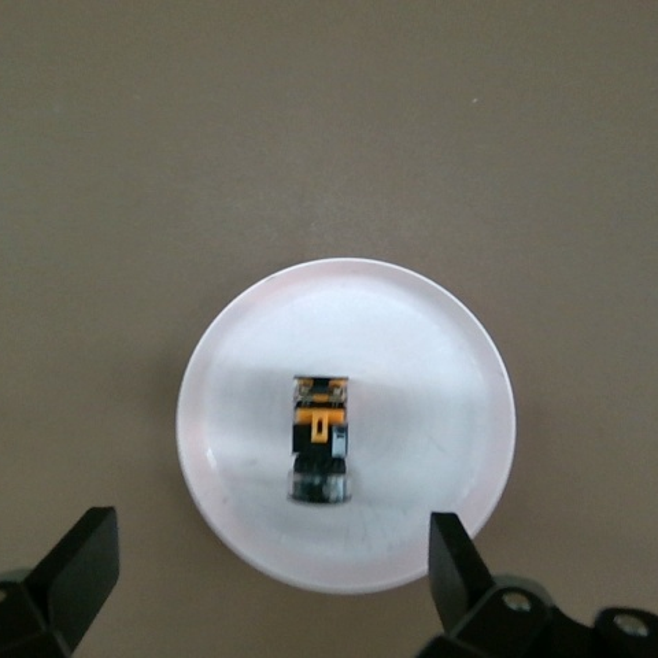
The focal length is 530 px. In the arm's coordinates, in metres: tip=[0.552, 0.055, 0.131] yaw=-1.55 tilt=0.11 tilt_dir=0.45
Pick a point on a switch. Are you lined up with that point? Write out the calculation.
Switch: pixel (321, 440)
Where the gripper would land: (300, 441)
Gap right in the picture ≈ 0.011 m
Gap up in the picture ≈ 0.001 m
Picture right, in the arm's axes = (cos(yaw), sin(yaw)) = (cos(-1.55), sin(-1.55)) = (0.021, -1.000)
Picture up, in the arm's axes = (-sin(yaw), cos(yaw)) = (1.000, 0.021)
Move = gap right × picture right + gap up × picture up = 0.011 × (0.021, -1.000) + 0.001 × (1.000, 0.021) = (0.001, -0.011) m
New position = tip + move = (0.552, 0.055) + (0.001, -0.011) = (0.553, 0.044) m
Length of the move = √(0.001² + (-0.011)²) = 0.011 m
Lined up (within 0.02 m)? 0.011 < 0.02, so yes
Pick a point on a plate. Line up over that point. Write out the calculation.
Plate: pixel (420, 355)
Where the gripper would land: (300, 441)
Gap right in the picture ≈ 0.066 m
Gap up in the picture ≈ 0.043 m
Picture right, in the arm's axes = (cos(yaw), sin(yaw)) = (cos(-1.55), sin(-1.55)) = (0.021, -1.000)
Picture up, in the arm's axes = (-sin(yaw), cos(yaw)) = (1.000, 0.021)
Move = gap right × picture right + gap up × picture up = 0.066 × (0.021, -1.000) + 0.043 × (1.000, 0.021) = (0.044, -0.065) m
New position = tip + move = (0.552, 0.055) + (0.044, -0.065) = (0.596, -0.010) m
Length of the move = √(0.044² + (-0.065)²) = 0.078 m
Lined up already (within 0.02 m)? 0.078 ≥ 0.02, so no
